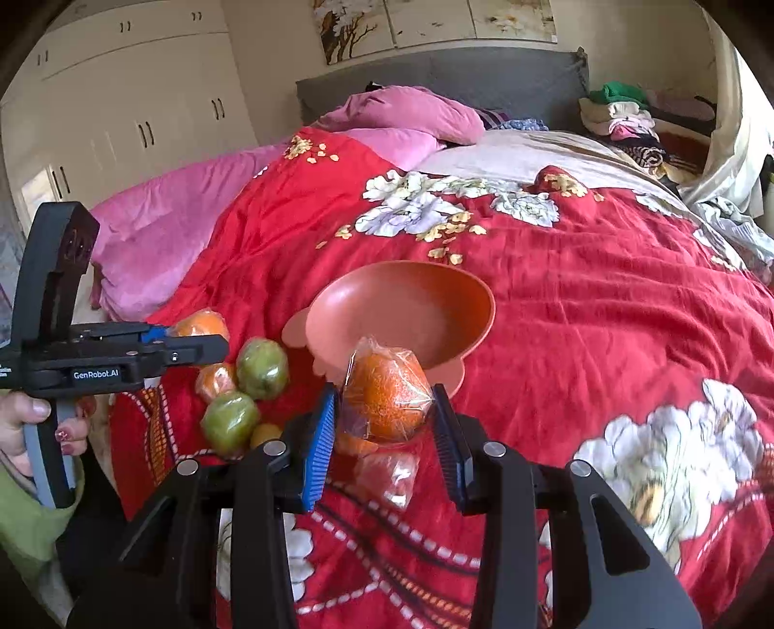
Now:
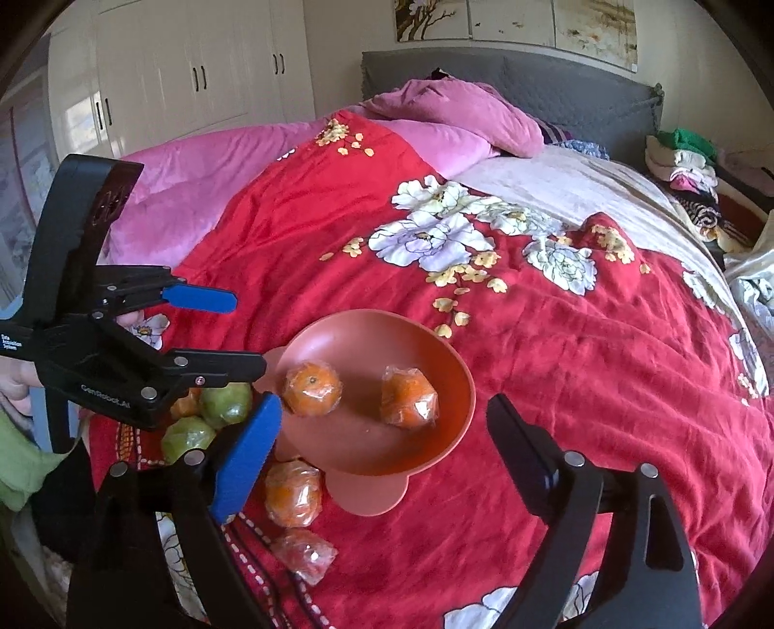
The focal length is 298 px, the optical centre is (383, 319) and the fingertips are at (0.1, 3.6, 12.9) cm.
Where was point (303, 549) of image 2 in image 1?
[386, 462]
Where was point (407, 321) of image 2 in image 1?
[415, 262]
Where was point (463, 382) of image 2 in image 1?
[479, 288]
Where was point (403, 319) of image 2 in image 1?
[411, 262]
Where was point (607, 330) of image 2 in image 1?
[580, 240]
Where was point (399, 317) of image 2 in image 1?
[408, 261]
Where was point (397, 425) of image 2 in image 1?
[434, 331]
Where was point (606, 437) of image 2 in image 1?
[610, 306]
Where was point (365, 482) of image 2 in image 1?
[426, 374]
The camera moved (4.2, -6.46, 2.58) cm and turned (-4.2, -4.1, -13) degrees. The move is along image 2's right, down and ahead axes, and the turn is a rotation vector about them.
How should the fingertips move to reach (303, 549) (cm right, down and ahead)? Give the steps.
Same point in image 1: (386, 462)
Lens distortion: too large to triangulate
Depth by eye ≈ 12.6 cm
Right of the camera ≈ -4.5 cm
Down from the camera ≈ 13.0 cm
From the fingertips = (right, down, depth) − fingertips = (-4.5, 13.0, 12.6) − (0.1, 3.6, 12.9) = (-4.6, 9.4, -0.3) cm
Between the fingers? no
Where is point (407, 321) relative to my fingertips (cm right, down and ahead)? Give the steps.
Same point in image 1: (415, 262)
Lens distortion: small
Without the rotation = (415, 262) rotated by (4.2, 4.1, 13) degrees = (452, 250)
Disparity in y = 250 − 321 = -71 px
Pixels from centre = 250 − 319 = -69 px
Depth = (focal length × move down − pixels from centre × move ahead) ÷ disparity = (298 × (-6.46) − (-69) × 2.58) ÷ (-71) = (-1925.08 − (-178.02)) ÷ (-71) = -1747.06 ÷ (-71) = 24.6 cm
Right of the camera = (x − centre x) × depth ÷ focal length = (407 − 383) × 24.6 ÷ 298 = 2.0 cm
Down from the camera = (y − centre y) × depth ÷ focal length = (321 − 319) × 24.6 ÷ 298 = 0.2 cm
From the fingertips = (right, down, depth) − fingertips = (2.0, 0.2, 24.6) − (0.1, 3.6, 12.9) = (1.9, -3.4, 11.7) cm
Between the fingers? no
